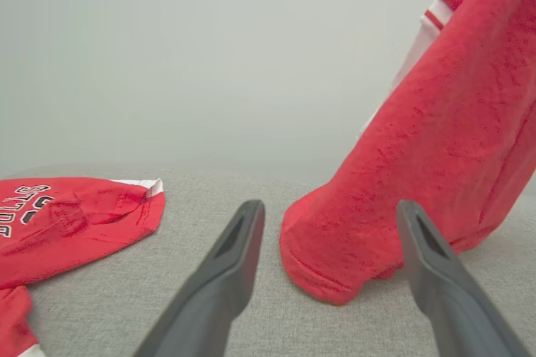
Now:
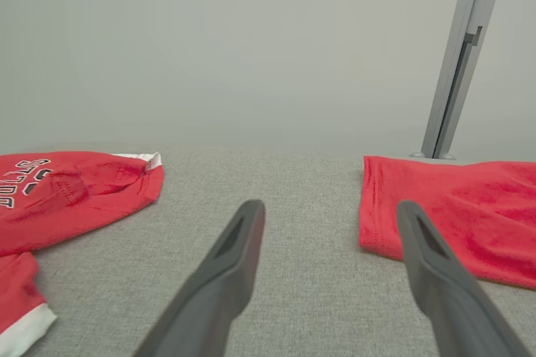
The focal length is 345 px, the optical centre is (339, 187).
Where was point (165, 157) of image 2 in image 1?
[166, 182]
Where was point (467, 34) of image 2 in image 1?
hidden
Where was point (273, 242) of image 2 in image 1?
[274, 280]
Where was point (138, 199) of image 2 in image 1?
[138, 229]
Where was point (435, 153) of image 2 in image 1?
hidden
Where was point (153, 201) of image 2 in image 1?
[153, 232]
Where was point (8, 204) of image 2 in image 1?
[5, 233]
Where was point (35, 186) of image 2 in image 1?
[33, 214]
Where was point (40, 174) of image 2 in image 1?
[39, 202]
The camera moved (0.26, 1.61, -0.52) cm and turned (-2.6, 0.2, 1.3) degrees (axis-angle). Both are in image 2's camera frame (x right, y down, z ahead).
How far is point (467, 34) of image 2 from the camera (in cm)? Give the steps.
Same point in image 1: hidden, so can't triangulate
Depth ≈ 64.6 cm
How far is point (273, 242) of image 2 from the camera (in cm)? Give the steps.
Same point in image 1: (274, 280)
Lens distortion: small
Without the rotation = (274, 280) rotated by (2.6, -0.2, -1.3) degrees = (275, 265)
Parallax in y = 265 − 242 = 23 px
Pixels from centre = 265 − 187 = 78 px
Depth = (focal length × move down − pixels from centre × move ahead) / parallax = (345 × 1.61 − 78 × (-0.52)) / 23 = (555.45 − (-40.56)) / 23 = 596.01 / 23 = 25.9 cm
